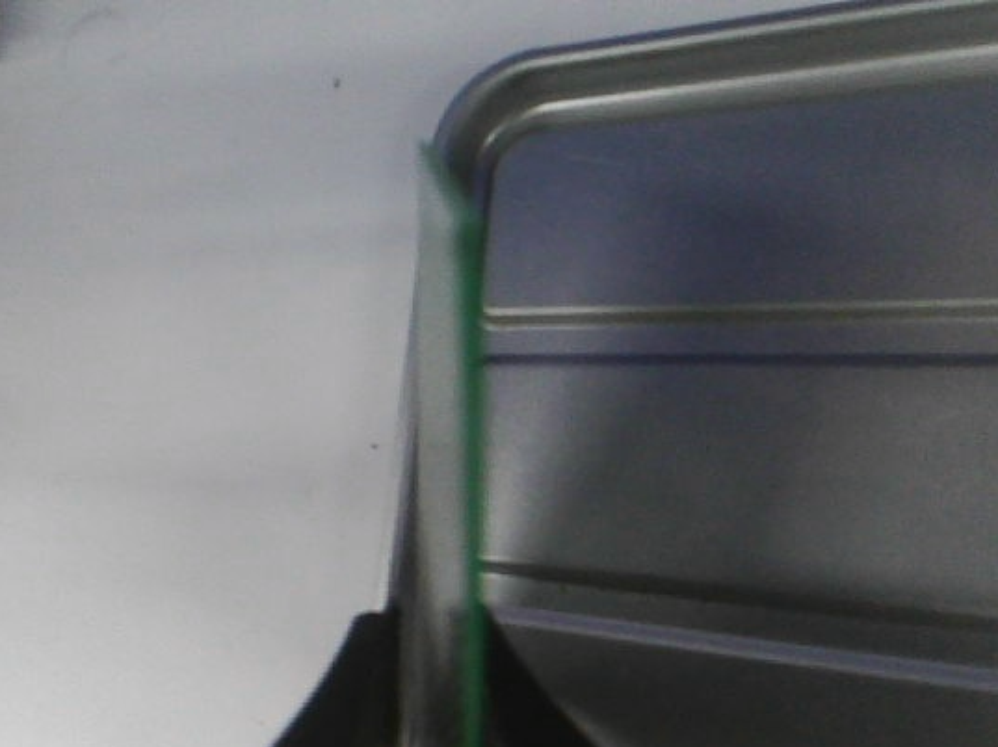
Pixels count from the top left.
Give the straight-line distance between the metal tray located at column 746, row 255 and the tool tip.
roughly 88 millimetres
